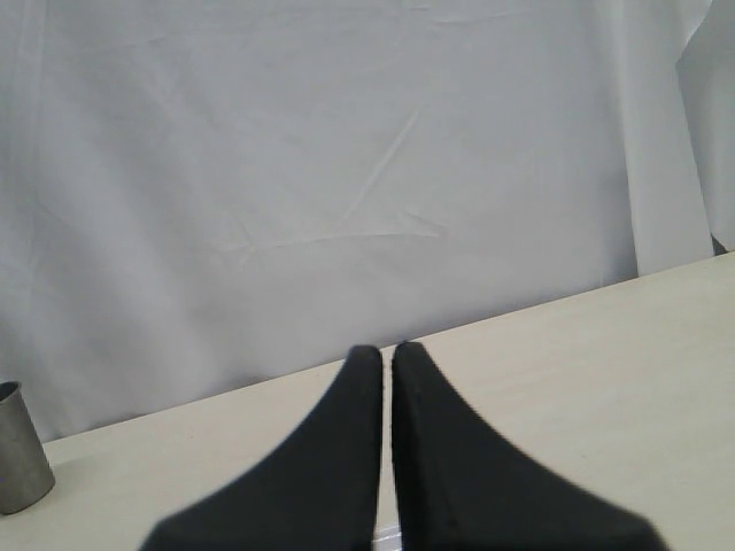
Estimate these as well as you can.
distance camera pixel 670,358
Roughly 53.6cm
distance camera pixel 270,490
Roughly 6.4cm
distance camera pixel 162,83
Roughly 69.2cm
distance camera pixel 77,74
Roughly 68.7cm
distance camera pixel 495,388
Roughly 57.5cm
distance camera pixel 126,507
Roughly 57.1cm
